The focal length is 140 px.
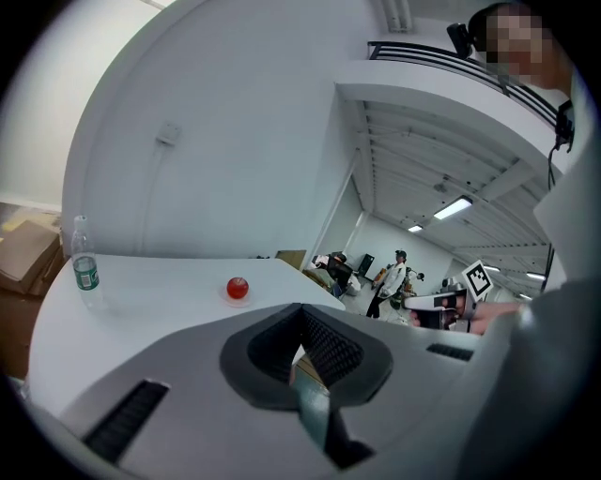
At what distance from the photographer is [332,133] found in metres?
1.192

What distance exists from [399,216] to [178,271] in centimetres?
586.4

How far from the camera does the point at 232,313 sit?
40.7cm

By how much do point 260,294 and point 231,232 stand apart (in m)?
0.443

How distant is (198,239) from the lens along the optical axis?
0.642 m

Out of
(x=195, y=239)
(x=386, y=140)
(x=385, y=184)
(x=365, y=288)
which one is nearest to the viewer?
(x=195, y=239)

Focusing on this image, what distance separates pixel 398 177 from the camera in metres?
2.359

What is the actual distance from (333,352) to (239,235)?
35.76 inches

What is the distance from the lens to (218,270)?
0.588 metres

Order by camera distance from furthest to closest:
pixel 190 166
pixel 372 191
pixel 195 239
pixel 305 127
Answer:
pixel 372 191 → pixel 305 127 → pixel 195 239 → pixel 190 166

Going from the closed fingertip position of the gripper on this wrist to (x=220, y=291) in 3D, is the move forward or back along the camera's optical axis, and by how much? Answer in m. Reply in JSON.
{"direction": "forward", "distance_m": 0.365}

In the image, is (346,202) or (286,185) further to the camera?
(346,202)

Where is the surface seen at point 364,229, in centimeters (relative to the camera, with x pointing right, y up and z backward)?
(244.5, 34.5, -513.1)

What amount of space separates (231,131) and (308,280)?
0.939 m

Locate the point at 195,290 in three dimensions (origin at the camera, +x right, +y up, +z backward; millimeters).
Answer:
(-370, -184, -416)

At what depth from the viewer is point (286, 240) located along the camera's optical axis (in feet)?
4.512

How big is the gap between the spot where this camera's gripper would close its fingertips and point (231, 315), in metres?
0.417

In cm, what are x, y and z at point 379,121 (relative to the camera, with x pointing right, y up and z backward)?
(98.1, 145.7, -132.4)

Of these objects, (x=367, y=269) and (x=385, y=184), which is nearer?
(x=385, y=184)

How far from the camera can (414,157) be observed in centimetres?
159.0

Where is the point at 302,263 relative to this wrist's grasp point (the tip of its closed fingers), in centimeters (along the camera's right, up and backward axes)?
(2.0, -30.6, -183.9)

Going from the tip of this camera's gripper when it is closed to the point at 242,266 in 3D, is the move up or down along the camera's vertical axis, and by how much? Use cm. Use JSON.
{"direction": "down", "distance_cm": 10.0}

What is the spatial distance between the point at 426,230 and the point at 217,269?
5708 millimetres

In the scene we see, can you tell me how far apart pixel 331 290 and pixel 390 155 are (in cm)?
224.7

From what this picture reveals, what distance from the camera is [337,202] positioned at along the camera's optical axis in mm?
1982

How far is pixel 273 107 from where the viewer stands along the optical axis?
61.7cm

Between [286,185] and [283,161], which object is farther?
[286,185]
